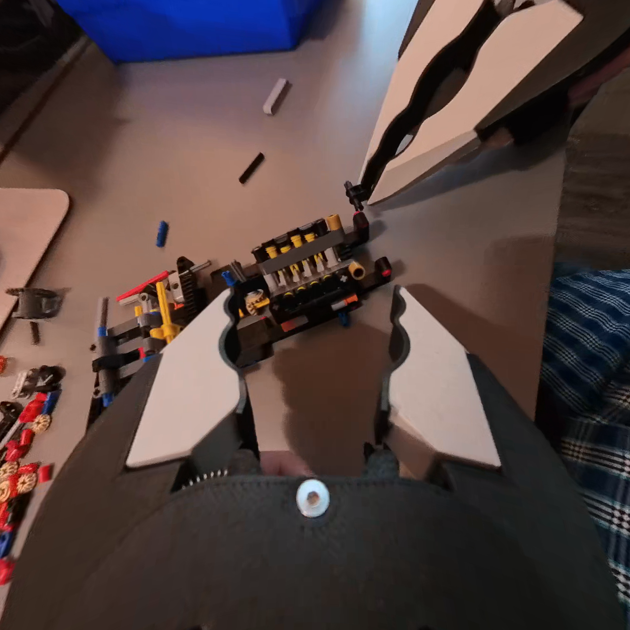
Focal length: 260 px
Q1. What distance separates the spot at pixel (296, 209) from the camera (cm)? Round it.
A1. around 20 centimetres

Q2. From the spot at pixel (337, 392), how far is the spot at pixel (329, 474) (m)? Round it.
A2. around 0.04 metres

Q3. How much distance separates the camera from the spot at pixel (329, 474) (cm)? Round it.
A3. around 14 centimetres

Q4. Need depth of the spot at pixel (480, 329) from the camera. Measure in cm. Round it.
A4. around 15 centimetres

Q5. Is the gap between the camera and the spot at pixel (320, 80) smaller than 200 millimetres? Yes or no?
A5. no

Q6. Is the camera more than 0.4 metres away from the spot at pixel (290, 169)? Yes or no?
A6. no

